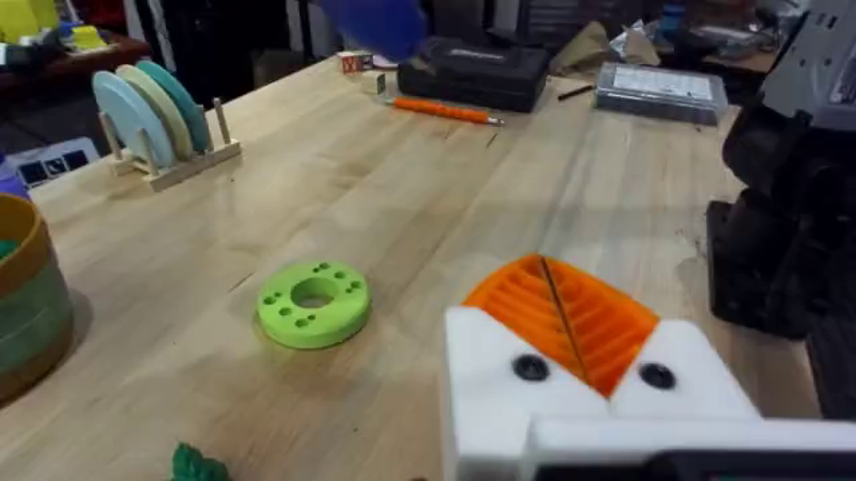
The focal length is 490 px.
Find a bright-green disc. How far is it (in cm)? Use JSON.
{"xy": [313, 299], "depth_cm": 40.9}
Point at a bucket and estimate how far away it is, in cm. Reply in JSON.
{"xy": [36, 329], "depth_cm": 32.2}
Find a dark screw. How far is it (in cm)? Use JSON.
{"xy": [530, 366], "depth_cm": 11.6}
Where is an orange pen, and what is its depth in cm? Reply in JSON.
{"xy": [420, 106], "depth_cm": 76.7}
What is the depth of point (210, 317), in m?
0.395
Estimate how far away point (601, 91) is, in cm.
78.6
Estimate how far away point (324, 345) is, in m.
0.366
